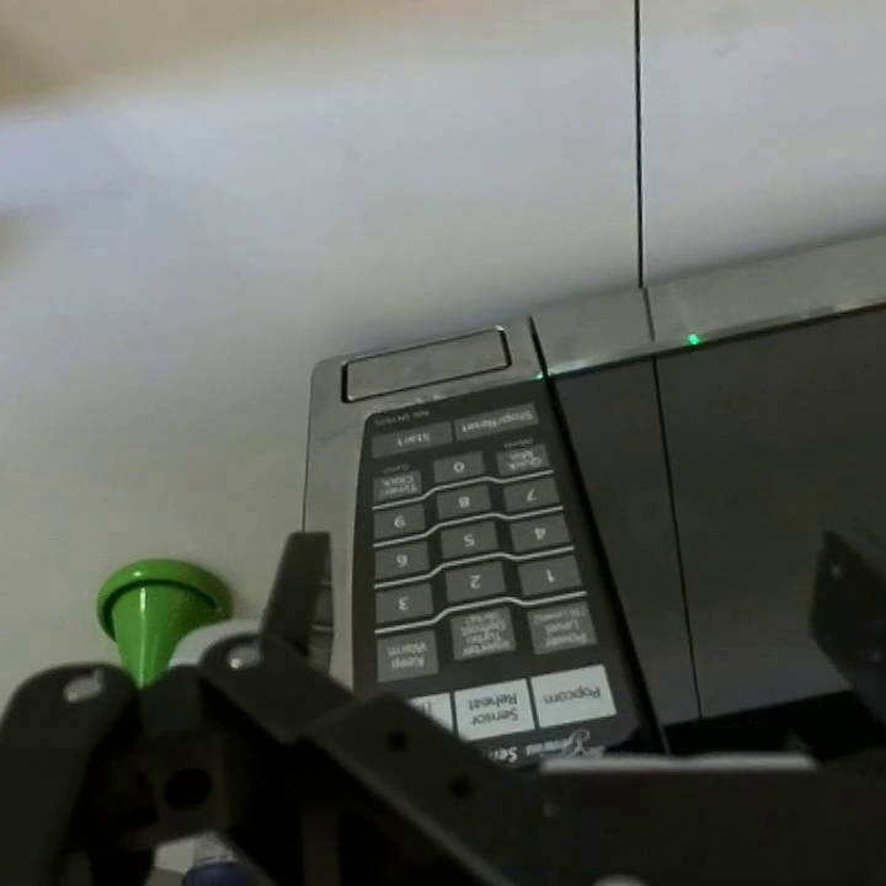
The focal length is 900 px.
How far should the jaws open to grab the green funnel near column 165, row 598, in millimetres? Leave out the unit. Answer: 58
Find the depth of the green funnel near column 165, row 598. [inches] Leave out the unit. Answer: 18.3
